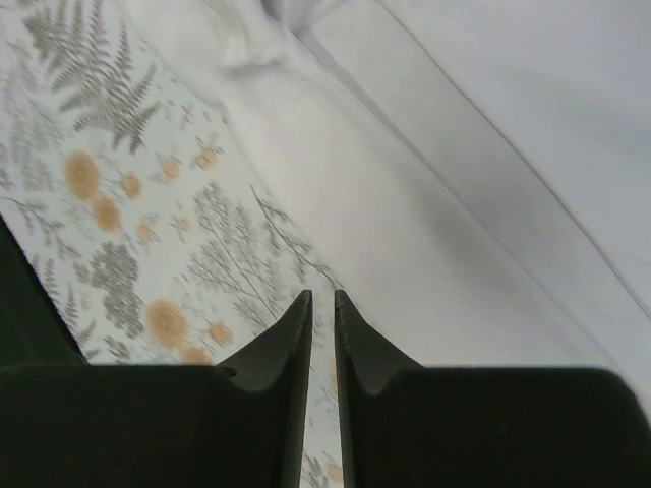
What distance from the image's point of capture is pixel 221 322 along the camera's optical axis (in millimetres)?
311

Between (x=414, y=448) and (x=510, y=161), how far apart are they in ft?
0.714

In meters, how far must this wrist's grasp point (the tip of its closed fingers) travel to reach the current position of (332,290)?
0.123

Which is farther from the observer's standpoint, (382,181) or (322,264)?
(322,264)

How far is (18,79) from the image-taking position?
0.348m

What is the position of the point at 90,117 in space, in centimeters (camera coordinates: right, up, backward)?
(-19.4, 10.8, -32.5)

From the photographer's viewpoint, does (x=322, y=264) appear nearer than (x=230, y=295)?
Yes

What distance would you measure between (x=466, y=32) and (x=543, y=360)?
0.628 feet

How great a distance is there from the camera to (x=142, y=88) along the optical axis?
301 millimetres

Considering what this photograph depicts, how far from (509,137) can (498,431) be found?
0.724ft

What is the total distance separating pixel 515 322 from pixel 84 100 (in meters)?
0.362

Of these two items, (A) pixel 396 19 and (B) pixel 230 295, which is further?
(B) pixel 230 295

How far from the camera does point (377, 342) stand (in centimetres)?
9.6

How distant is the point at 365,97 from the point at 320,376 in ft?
0.628

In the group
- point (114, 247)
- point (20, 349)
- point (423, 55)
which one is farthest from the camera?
point (20, 349)

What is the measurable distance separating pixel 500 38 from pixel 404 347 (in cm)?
18.9

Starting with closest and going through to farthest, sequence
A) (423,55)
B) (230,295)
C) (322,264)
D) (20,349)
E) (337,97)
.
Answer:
(423,55)
(337,97)
(322,264)
(230,295)
(20,349)

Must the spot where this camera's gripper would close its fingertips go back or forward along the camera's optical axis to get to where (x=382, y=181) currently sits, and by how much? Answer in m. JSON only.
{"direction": "forward", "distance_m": 0.098}

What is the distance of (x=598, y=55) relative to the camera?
0.198 m

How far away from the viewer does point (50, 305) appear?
382 mm

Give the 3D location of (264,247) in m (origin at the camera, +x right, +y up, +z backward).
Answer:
(-0.043, 0.001, -0.285)

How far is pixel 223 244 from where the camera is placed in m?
0.298

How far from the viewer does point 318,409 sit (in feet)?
0.956

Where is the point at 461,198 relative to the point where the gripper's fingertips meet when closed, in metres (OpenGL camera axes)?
(0.080, 0.048, -0.083)

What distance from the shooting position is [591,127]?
8.03 inches

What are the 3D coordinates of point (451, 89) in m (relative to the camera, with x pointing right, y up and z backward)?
(0.071, 0.090, -0.225)

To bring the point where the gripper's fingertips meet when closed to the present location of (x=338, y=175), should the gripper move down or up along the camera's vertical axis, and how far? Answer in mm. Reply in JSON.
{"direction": "up", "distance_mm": 66}
